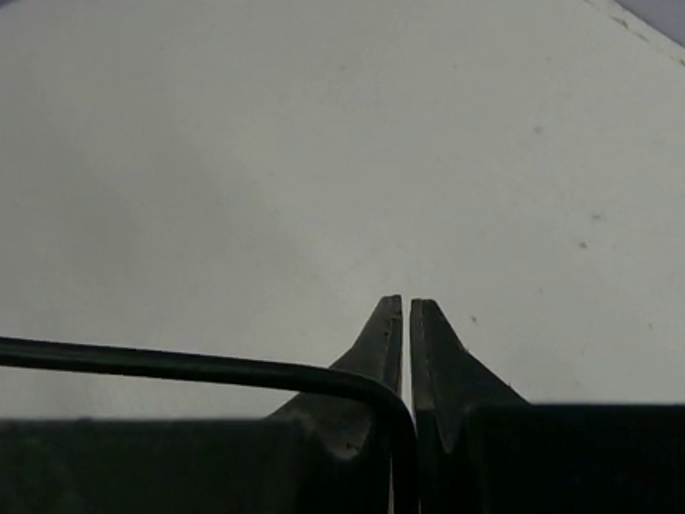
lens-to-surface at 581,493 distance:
0.03 meters.
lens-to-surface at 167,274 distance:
0.47 meters.
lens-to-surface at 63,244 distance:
0.50 meters.
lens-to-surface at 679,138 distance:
0.45 meters.
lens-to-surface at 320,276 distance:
0.45 meters.
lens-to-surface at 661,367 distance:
0.38 meters.
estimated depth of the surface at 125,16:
0.62 meters.
